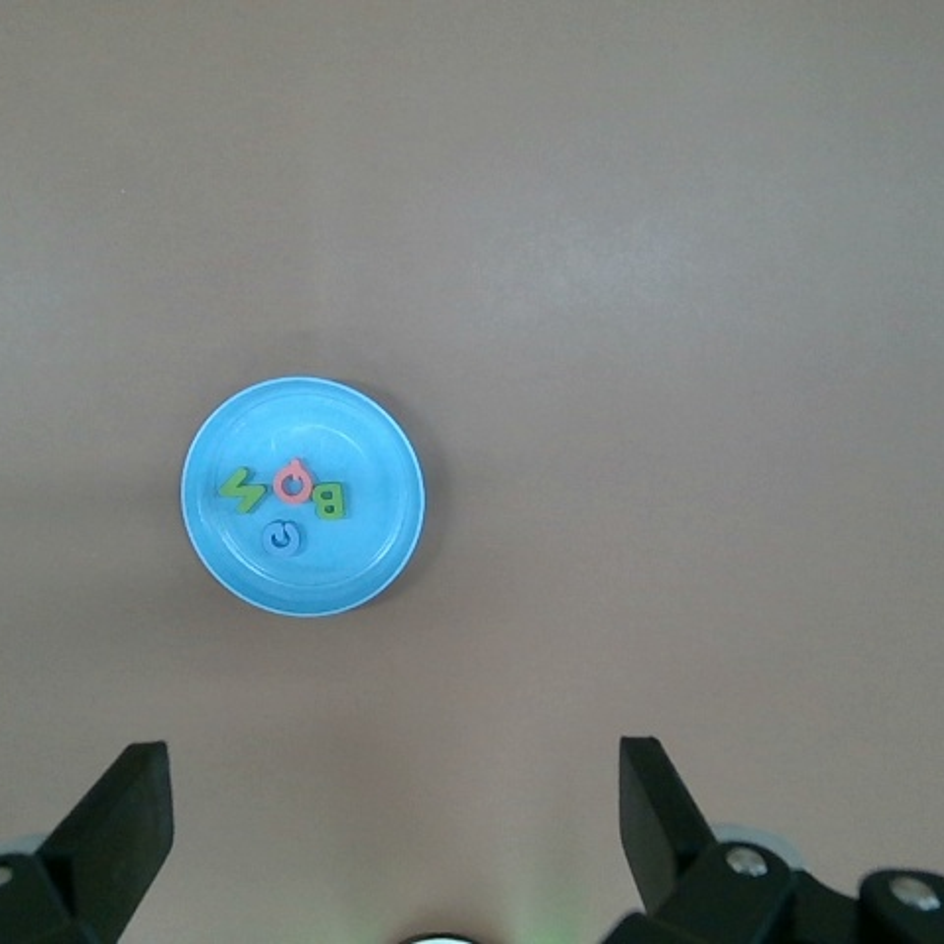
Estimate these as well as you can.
The true width of the blue plate is 20 centimeters.
Seen from the camera, the blue plate lies at a depth of 63 centimeters.
